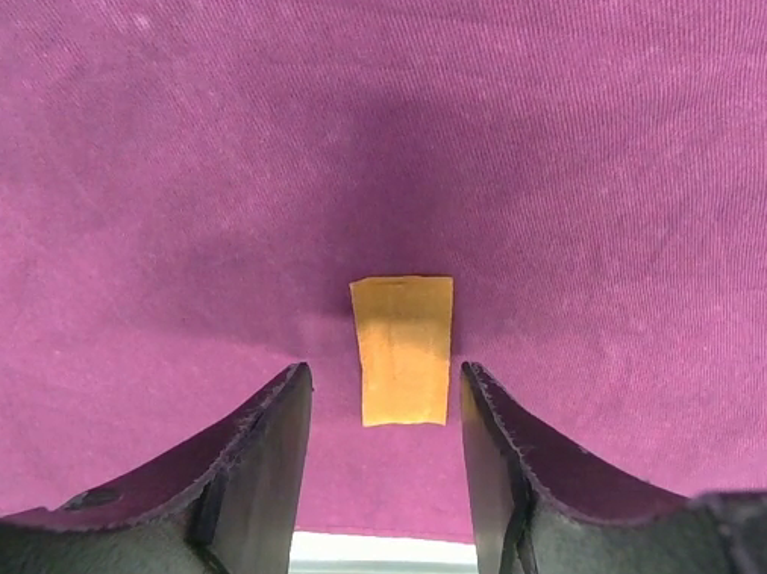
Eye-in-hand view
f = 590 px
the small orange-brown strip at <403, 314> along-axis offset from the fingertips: 1.0cm.
